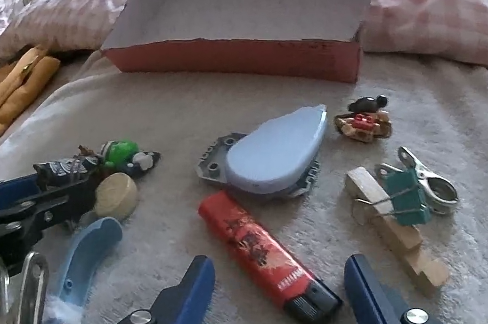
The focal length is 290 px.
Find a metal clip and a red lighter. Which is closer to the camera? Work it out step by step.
Metal clip: at (430, 181), depth ≈ 14.5 cm
Red lighter: at (266, 252), depth ≈ 12.2 cm
Comparison: 12.2 < 14.5
Answer: red lighter
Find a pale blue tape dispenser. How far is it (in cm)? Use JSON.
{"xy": [271, 158], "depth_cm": 14.5}
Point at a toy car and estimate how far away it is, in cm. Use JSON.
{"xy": [365, 119], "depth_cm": 17.6}
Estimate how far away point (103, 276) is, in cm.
12.6
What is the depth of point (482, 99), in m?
0.202
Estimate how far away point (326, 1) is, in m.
0.272
